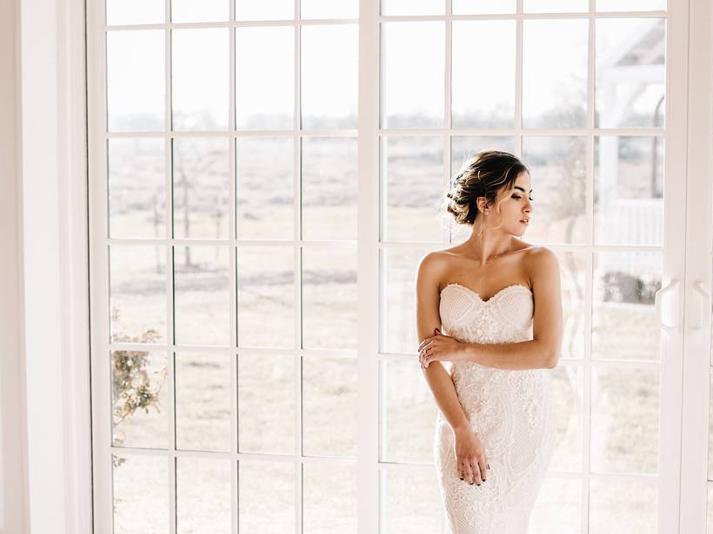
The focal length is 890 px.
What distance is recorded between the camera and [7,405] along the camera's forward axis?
125 inches

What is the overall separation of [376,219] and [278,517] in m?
1.20

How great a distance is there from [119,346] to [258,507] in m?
0.81

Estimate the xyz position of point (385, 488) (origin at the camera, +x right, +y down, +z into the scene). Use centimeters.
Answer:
(11, 81, 327)

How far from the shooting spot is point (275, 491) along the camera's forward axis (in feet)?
11.1

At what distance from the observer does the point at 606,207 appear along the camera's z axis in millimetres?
3084

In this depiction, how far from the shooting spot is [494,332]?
2.60 m

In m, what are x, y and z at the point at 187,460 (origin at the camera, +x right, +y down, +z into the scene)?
(-0.65, 0.74, 3.42)

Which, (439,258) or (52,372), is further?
(52,372)

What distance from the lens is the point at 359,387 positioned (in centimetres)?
321

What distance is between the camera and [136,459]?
346 centimetres

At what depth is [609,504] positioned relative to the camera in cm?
313

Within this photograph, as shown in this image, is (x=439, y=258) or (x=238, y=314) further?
(x=238, y=314)

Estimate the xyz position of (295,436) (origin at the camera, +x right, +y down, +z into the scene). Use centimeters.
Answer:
(-23, 63, 332)

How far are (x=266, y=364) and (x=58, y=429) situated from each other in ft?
2.65

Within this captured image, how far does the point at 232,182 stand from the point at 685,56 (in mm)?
1638

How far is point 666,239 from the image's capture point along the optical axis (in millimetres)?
3004

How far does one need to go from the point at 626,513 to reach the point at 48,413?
210cm

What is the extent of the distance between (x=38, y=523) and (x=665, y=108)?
2638mm

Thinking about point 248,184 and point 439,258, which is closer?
point 439,258

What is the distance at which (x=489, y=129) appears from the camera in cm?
310
